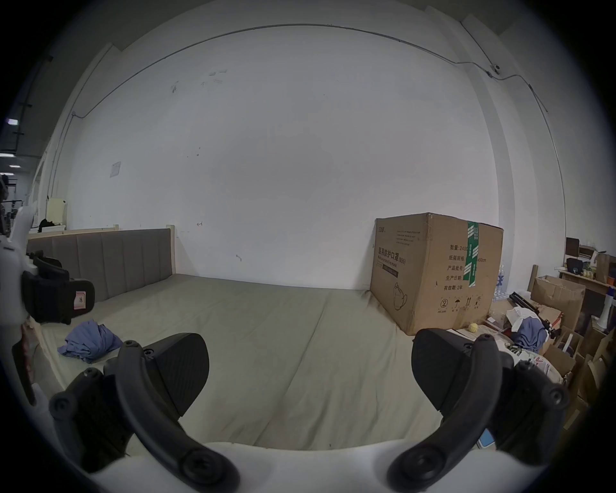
Give me the range from the camera to the point at (343,120). (Unit: centimeters) Answer in JSON. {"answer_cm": 110.3}
Give me the difference in range between the point at (242,100) and the point at (272,334), the first being farther. (Unit: centimeters) Answer in JSON. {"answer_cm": 47.5}
how far away is the point at (270,170) from the camera in this shot
(Unit: centimeters) Answer in JSON. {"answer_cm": 115.8}
how far apart the point at (272,334) and the point at (204,152)
(Unit: centimeters) Answer in JSON. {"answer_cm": 135.5}
What distance separates the point at (270,170) from the point at (242,100) (centimeters)? Answer in JSON. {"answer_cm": 70.8}
Is the point at (204,152) at less than 280 cm from the camera? Answer in JSON. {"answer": true}
how far apart the point at (343,120) and the point at (414,160)
(Unit: centimeters) Answer in JSON. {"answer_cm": 60.0}
Depth estimate for the point at (361,293), please. (Unit: centimeters) Answer in JSON. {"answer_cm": 113.8}
